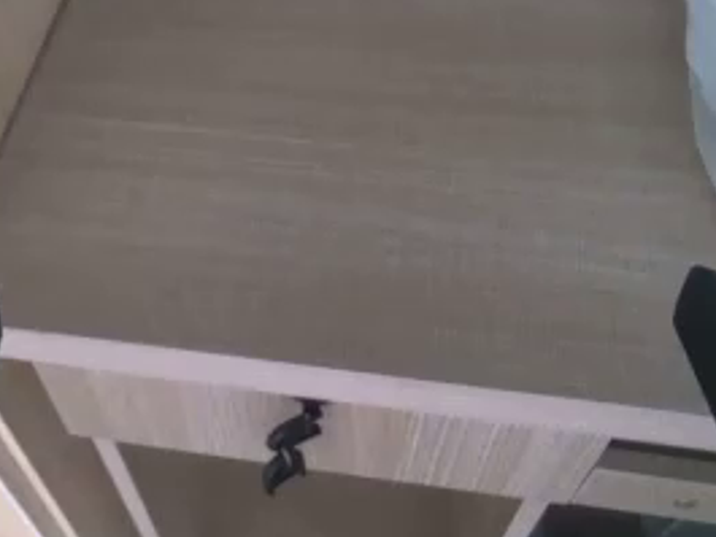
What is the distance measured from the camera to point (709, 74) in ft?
1.438

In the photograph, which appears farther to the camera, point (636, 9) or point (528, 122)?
point (636, 9)

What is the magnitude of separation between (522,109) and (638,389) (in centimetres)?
16.5

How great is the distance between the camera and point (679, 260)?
422 mm

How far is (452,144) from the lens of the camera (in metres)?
0.457

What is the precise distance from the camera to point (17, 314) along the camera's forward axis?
14.99 inches

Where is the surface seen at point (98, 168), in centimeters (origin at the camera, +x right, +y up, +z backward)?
(-12.9, 4.9, -43.4)

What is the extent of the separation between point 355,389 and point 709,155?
8.07 inches

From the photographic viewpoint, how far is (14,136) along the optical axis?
44.3cm

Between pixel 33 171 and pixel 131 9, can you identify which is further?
pixel 131 9

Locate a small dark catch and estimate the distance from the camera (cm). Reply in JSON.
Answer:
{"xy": [290, 449], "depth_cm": 42.2}

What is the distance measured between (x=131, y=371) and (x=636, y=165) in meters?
0.262

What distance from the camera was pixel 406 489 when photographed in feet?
3.106

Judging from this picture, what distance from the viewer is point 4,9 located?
16.98 inches

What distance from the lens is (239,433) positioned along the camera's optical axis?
45.6 cm

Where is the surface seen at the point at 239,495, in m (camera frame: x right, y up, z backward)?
(-0.128, -0.246, -0.931)

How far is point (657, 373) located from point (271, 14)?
283 mm

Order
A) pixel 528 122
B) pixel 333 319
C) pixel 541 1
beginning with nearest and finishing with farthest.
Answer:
pixel 333 319 → pixel 528 122 → pixel 541 1
